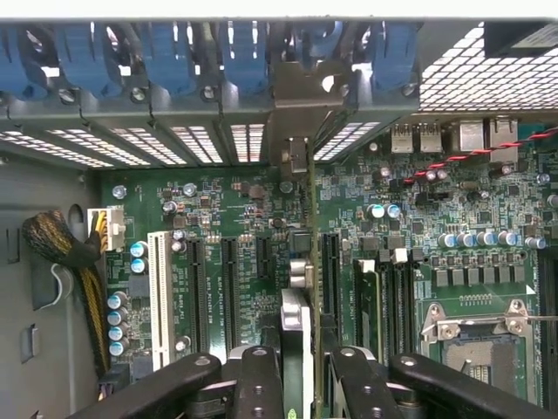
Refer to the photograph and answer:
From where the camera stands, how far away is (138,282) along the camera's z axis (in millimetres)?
201

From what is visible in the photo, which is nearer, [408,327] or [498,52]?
[498,52]

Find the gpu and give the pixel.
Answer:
[310, 262]

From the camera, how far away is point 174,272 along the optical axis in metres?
0.205

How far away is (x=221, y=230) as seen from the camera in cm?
20.9

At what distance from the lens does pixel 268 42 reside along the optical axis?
9.9 cm

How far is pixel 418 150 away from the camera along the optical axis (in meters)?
0.205

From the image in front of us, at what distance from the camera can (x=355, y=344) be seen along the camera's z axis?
214 mm

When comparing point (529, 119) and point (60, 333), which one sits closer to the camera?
point (60, 333)

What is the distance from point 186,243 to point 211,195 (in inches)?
1.28

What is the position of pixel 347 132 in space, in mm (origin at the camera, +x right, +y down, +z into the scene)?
(27, -32, 135)

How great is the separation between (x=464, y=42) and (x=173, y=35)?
87 mm

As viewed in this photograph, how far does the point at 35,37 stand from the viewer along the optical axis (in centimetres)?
9.0

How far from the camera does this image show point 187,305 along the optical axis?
0.206m

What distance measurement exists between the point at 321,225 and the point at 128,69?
14.5 cm

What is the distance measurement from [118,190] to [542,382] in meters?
0.298

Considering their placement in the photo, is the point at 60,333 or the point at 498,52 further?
the point at 60,333

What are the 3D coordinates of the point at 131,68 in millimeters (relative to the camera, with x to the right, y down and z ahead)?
(-41, -41, 96)
